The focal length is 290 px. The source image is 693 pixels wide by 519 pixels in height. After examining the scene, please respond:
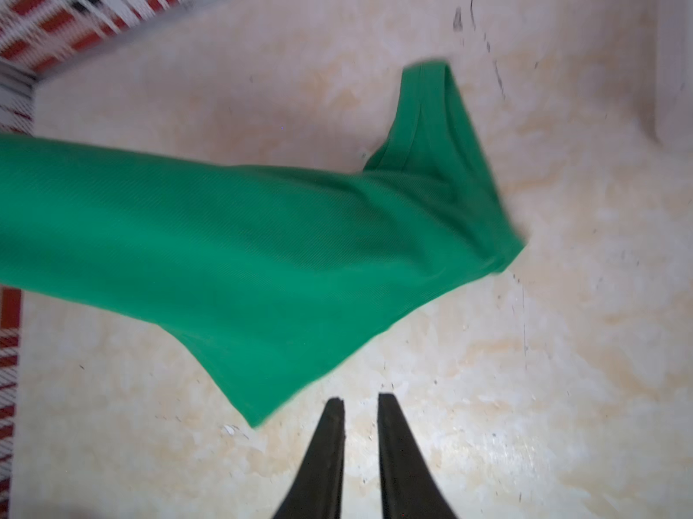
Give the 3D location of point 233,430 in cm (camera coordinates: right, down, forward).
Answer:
(-13.3, 19.1, 35.7)

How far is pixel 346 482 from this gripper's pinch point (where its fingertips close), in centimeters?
26.8

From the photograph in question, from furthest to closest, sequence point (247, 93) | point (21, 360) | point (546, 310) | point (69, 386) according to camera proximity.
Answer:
point (21, 360), point (69, 386), point (247, 93), point (546, 310)

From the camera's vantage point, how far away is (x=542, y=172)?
0.264 metres

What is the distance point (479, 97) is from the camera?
0.949 feet

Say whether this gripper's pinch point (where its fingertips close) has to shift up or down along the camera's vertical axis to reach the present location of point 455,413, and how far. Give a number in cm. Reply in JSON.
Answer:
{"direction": "down", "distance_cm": 8.9}

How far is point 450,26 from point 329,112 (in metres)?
0.156

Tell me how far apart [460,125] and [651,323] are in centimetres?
23.1

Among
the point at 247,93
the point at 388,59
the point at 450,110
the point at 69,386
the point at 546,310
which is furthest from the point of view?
the point at 69,386

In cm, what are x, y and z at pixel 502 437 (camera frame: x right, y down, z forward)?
(14.2, 15.1, 26.0)

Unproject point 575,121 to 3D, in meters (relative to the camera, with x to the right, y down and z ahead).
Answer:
(0.214, -0.121, 0.258)

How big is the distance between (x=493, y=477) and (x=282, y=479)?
0.219 metres

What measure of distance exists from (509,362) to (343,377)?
0.538ft

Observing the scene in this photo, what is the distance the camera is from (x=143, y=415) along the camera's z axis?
407 mm

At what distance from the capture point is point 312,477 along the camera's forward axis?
0.064 meters

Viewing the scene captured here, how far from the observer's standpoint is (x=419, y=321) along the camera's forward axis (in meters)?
0.292

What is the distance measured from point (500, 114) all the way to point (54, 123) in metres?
0.717

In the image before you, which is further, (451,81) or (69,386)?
(69,386)

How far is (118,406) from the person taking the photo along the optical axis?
423 mm

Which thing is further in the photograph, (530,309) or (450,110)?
(450,110)

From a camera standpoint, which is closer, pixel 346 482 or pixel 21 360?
pixel 346 482

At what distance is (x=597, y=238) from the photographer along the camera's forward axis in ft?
0.806

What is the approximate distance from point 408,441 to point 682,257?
1.000ft

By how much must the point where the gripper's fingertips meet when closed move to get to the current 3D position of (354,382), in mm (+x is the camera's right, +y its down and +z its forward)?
(5, 73, 215)

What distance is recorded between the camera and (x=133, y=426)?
0.411 metres

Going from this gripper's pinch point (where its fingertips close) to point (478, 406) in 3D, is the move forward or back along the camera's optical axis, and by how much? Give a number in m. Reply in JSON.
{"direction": "forward", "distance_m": 0.173}

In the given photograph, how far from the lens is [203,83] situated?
42.3 centimetres
